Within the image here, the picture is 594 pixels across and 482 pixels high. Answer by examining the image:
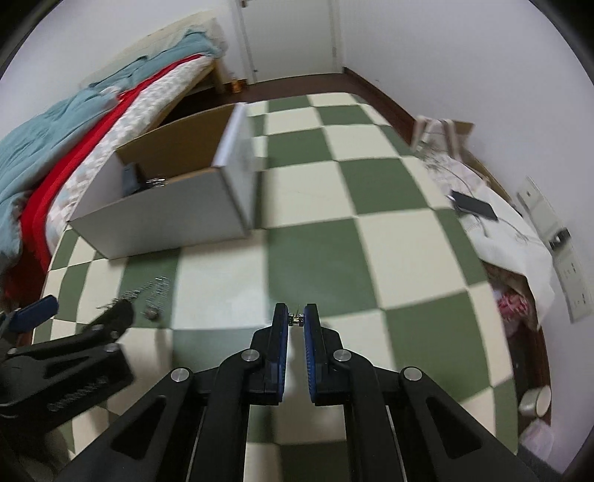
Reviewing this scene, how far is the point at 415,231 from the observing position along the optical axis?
0.162 meters

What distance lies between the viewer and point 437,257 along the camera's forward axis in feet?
0.487

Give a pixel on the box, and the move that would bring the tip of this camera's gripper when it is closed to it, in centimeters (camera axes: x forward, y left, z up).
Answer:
(160,222), offset (2.1, 10.3, 5.9)

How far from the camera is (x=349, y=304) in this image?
0.459 ft

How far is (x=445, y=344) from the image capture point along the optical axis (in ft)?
0.379

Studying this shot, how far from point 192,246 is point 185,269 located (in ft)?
0.072

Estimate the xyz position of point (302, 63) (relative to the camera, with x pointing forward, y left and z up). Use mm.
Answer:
(1559, -59, 1717)

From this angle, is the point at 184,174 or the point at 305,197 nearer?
the point at 305,197

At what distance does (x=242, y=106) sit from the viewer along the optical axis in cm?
17.2

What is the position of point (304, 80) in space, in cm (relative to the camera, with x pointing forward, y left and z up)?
(157.2, -7.6, 148.2)

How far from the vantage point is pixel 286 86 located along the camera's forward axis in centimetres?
150.9

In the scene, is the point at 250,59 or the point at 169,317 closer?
the point at 169,317

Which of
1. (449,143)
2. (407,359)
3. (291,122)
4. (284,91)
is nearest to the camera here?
(407,359)

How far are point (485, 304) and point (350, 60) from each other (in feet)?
7.164

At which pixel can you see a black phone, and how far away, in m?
[475, 205], 0.444 m

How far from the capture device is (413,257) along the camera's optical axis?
0.151 m

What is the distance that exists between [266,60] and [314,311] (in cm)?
224.0

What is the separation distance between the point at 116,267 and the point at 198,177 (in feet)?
0.485

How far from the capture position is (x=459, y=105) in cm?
56.3
